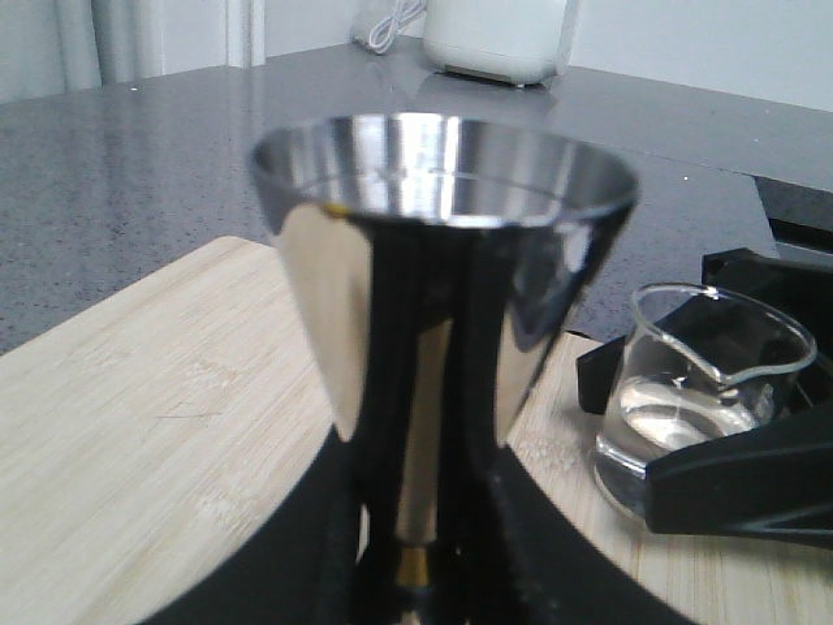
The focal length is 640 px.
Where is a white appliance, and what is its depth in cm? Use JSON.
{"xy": [513, 42], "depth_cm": 88.2}
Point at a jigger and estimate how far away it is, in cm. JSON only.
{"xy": [440, 241], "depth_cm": 6.0}
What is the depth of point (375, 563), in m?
0.074
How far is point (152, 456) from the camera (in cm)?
19.6
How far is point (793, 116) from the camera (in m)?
1.008
